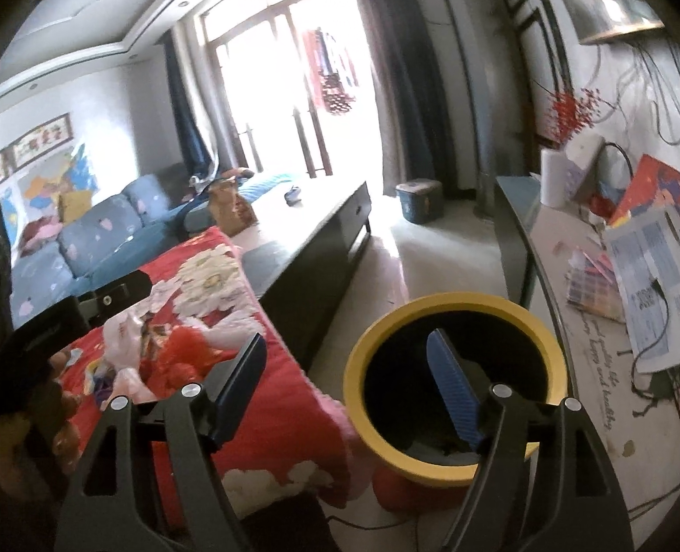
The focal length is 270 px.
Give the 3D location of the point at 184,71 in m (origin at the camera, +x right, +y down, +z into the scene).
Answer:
(-1.663, -2.152, 1.863)

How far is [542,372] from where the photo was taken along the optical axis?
0.803ft

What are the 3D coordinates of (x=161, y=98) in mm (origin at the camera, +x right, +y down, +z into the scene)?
(-2297, -2257, 2314)

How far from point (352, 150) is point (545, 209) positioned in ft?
7.68

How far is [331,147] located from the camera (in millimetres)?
2484

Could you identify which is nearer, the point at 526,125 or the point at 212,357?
the point at 212,357

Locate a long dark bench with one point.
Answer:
(317, 237)

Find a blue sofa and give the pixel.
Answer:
(81, 237)

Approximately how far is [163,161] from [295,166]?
183.1 cm

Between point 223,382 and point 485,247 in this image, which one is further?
point 485,247

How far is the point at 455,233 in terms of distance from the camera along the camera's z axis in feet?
5.08

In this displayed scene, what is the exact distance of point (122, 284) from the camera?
11.8cm

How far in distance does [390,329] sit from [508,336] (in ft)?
0.57

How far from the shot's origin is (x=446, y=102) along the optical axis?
4.935 feet

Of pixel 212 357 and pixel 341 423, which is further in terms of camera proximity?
pixel 212 357

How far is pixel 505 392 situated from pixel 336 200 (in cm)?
123.4

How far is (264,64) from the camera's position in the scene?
1.99 m

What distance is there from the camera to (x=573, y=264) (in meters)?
0.42

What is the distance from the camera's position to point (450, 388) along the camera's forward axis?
8.8 centimetres
